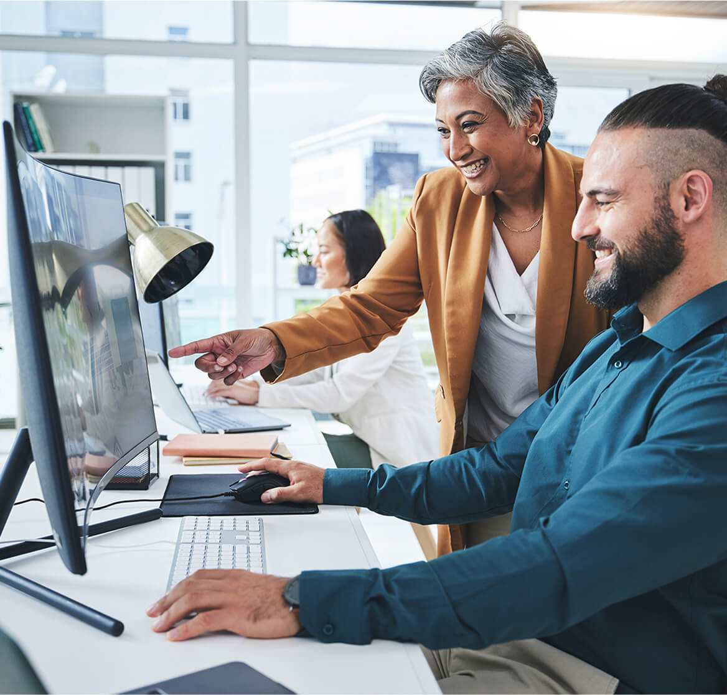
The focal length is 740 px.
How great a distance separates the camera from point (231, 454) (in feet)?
5.42

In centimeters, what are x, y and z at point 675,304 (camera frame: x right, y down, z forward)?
(46, -6, 108)

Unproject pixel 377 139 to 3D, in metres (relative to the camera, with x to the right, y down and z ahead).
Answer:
(0.09, -1.30, 4.63)

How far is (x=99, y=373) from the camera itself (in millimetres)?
1042

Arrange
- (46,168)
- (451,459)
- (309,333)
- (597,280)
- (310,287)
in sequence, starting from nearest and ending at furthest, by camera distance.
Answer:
(46,168)
(597,280)
(451,459)
(309,333)
(310,287)

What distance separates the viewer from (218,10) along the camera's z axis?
438cm

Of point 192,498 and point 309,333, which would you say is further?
point 309,333

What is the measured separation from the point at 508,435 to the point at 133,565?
2.30 feet

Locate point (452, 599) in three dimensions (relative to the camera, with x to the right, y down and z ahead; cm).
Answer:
(10, 28, 83)

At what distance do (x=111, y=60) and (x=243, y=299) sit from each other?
1.58 metres

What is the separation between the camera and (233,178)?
4469mm

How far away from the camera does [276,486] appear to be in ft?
4.40

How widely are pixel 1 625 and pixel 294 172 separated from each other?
3.94m

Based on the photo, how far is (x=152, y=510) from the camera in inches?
48.6

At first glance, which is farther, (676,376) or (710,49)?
(710,49)

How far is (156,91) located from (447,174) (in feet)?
10.3

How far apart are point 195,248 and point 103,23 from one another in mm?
3555

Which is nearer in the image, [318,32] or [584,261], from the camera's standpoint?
[584,261]

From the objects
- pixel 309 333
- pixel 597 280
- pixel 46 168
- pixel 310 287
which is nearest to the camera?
pixel 46 168

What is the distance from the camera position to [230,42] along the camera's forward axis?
14.4 feet

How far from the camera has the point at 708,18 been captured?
189 inches

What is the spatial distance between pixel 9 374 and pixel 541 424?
11.7 feet

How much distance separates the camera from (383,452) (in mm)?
2680
